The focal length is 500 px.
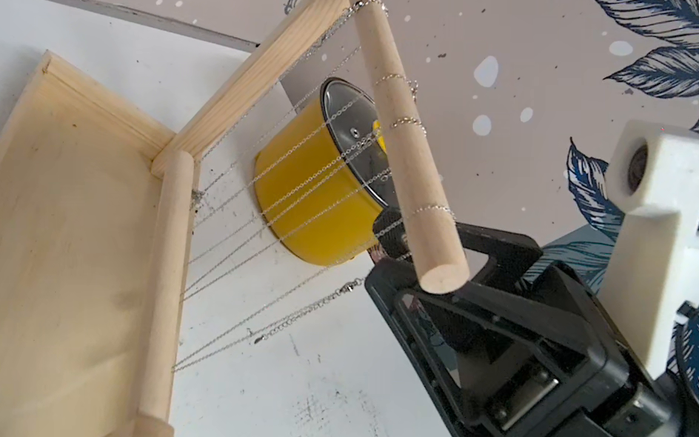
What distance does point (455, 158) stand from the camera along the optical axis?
2.207ft

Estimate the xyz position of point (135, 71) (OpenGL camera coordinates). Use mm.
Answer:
(-220, 141, -476)

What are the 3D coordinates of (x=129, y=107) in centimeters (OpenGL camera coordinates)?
(-18.8, 8.8, -39.7)

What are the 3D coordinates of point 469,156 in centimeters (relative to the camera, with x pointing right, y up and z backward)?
(14.5, 7.5, -66.3)

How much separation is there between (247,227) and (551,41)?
0.40 m

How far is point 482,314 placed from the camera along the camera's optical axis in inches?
7.90

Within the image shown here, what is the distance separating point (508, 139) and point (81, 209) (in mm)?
489

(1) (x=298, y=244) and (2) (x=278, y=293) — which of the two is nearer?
(2) (x=278, y=293)

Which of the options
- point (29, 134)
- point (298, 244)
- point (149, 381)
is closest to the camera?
point (149, 381)

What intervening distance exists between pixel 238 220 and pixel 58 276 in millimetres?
204

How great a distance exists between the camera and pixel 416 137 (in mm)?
211

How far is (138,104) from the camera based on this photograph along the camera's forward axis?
45.7cm

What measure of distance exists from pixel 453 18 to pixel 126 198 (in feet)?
1.55

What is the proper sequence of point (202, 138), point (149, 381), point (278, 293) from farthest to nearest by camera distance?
1. point (278, 293)
2. point (202, 138)
3. point (149, 381)

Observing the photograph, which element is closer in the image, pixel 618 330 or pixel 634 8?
pixel 618 330

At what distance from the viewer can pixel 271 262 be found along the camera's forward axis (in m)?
0.51

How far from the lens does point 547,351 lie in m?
0.20

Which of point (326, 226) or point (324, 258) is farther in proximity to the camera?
point (324, 258)

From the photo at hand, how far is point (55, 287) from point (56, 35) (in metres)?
0.23

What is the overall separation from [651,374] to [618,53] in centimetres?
45.3

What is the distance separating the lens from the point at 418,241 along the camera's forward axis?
0.19m

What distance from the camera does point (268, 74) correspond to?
1.206 ft

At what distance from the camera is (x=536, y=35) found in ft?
2.01
